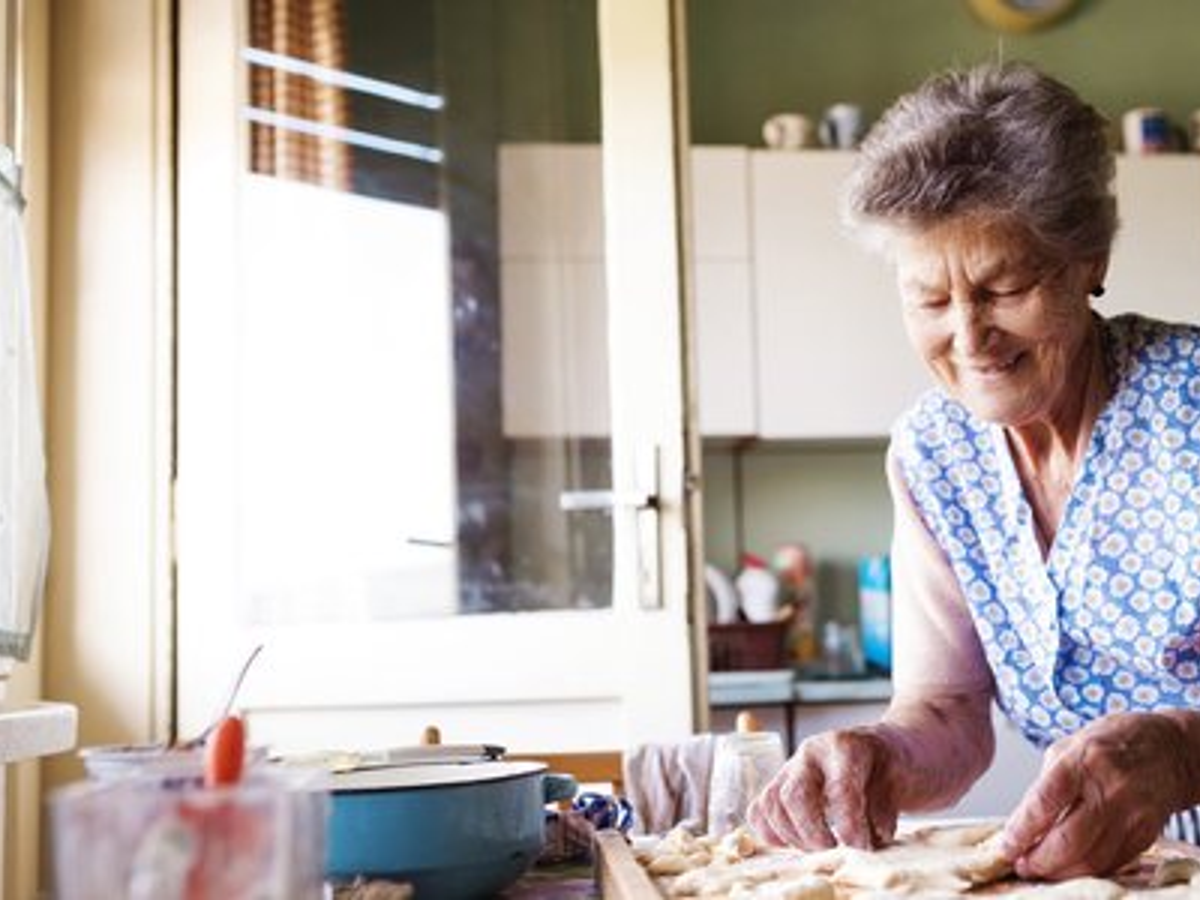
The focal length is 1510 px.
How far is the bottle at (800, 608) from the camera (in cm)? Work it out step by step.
Opposite edges: (789, 543), (812, 661)
True size ≈ 26.9 cm
Size in pixels = √((812 − 789)² + (661 − 543)²) = 120 px
Distance = focal length × true size / size in pixels = 1510 × 26.9 / 120 = 338.5 cm
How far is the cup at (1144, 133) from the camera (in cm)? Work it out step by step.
Opposite edges: (1121, 130), (1173, 130)
True size ≈ 11.8 cm
Size in pixels = 1173 − 1121 = 52 px
Distance = focal length × true size / size in pixels = 1510 × 11.8 / 52 = 342.7 cm
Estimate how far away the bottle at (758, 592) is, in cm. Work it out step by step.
Opposite edges: (752, 553), (751, 623)
True size ≈ 15.0 cm
Size in pixels = √((752 − 751)² + (623 − 553)²) = 70 px
Distance = focal length × true size / size in pixels = 1510 × 15.0 / 70 = 323.6 cm
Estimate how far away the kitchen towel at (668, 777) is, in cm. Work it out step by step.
Opposite edges: (661, 739), (661, 834)
True size ≈ 9.3 cm
Size in pixels = 834 − 739 = 95 px
Distance = focal length × true size / size in pixels = 1510 × 9.3 / 95 = 147.8 cm
